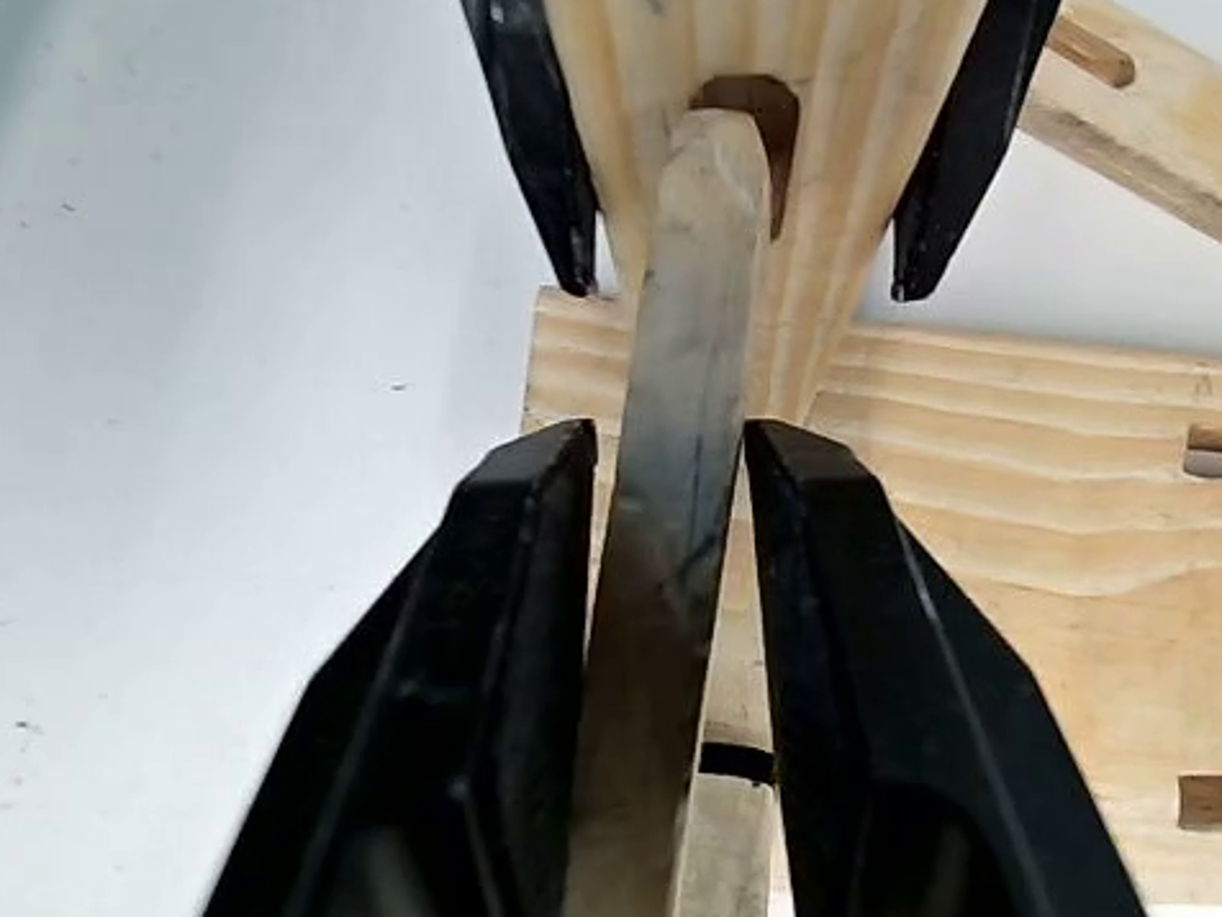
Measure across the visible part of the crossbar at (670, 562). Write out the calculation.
Actual size: about 1.3 cm
Endpoints: (603, 553), (720, 569)
Size in pixels = sqrt((720 - 603)^2 + (569 - 553)^2) = 118 px
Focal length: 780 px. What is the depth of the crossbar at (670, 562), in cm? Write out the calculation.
Depth = focal length * actual size / size in pixels = 780 * 1.3 / 118 = 8.6 cm
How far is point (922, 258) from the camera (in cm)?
13.0
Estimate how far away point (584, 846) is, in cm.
7.5
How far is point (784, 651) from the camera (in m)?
0.072
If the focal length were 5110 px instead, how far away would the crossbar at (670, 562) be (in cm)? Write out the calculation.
Depth = focal length * actual size / size in pixels = 5110 * 1.3 / 118 = 56.3 cm
